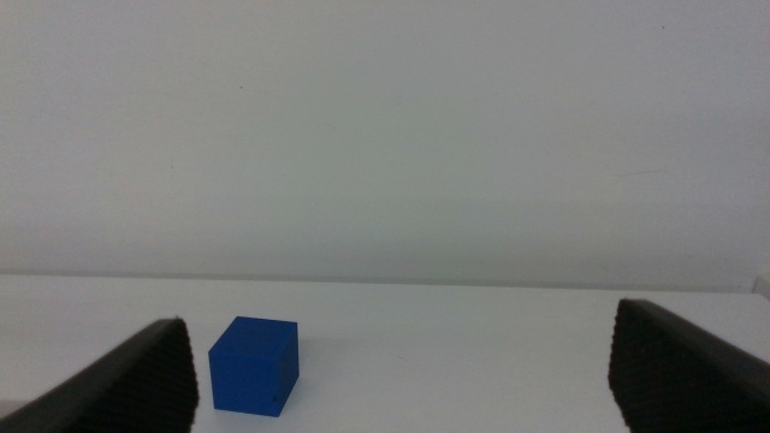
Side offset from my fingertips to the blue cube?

left 10.2 cm

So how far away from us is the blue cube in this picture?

approximately 40.7 cm

